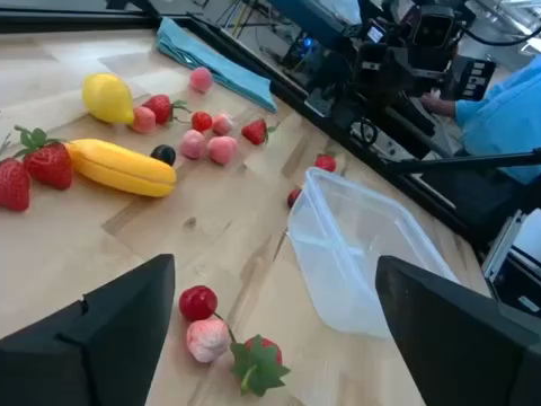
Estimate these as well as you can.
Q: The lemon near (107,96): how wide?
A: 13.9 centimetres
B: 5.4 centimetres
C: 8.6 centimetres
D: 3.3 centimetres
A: B
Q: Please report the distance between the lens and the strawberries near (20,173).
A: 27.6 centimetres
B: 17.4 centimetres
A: A
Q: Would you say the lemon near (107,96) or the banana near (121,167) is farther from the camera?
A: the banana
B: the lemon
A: B
